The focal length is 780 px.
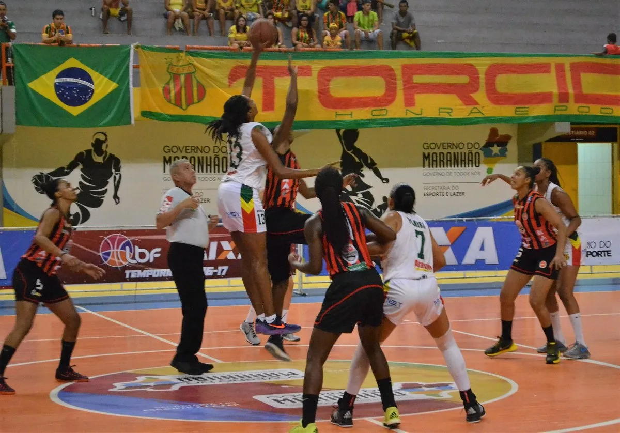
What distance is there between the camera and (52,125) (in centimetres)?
1599

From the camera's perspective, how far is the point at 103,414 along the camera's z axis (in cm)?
617

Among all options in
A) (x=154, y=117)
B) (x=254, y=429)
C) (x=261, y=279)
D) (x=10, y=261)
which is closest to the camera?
(x=254, y=429)

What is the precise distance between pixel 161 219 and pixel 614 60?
1490cm

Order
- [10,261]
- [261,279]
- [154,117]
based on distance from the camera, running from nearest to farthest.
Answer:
1. [261,279]
2. [10,261]
3. [154,117]

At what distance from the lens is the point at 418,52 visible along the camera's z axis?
18.1 metres

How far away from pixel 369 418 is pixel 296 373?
1886mm

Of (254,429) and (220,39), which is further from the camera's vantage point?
(220,39)

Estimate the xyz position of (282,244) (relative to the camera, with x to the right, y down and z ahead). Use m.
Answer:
(-0.28, 0.29, 8.16)

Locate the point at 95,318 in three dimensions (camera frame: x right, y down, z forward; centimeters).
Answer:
(-338, 161, 1233)

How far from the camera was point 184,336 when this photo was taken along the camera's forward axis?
7.68m

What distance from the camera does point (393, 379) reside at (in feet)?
24.6

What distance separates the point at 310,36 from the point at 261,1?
162 centimetres

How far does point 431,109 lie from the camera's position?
18156 millimetres

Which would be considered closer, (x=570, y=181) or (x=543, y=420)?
(x=543, y=420)

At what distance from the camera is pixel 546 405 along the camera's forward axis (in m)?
6.33

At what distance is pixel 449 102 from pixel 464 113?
17.9 inches

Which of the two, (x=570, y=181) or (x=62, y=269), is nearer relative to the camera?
(x=62, y=269)

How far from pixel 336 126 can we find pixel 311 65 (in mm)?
1472

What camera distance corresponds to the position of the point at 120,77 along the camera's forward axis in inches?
634

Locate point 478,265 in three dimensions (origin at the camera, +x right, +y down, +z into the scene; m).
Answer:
(3.40, 0.98, 15.77)

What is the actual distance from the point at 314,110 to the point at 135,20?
5.35 m

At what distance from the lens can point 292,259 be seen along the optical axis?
5.76 m
